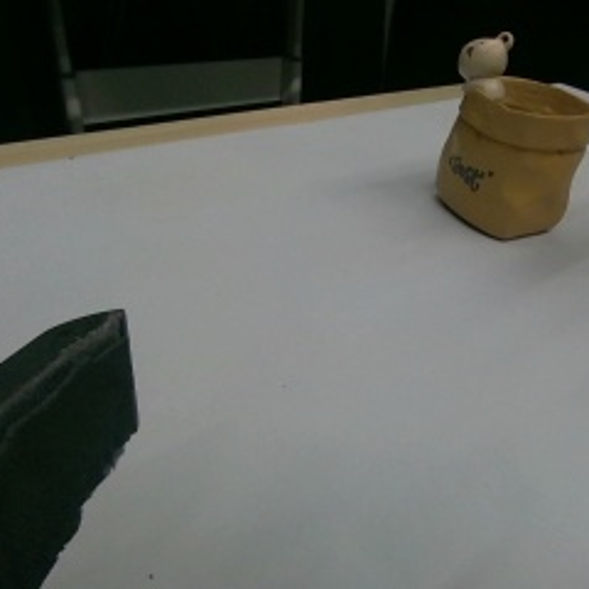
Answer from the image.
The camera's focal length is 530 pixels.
**Question:** Is the small brown pouch too wide for fingers limited to a 1 in opening? (yes/no)
**Answer:** Yes

**Question:** Right or left? Which way must the small brown pouch be moved for it to appear horizontally centred in the photo?
**Answer:** Left

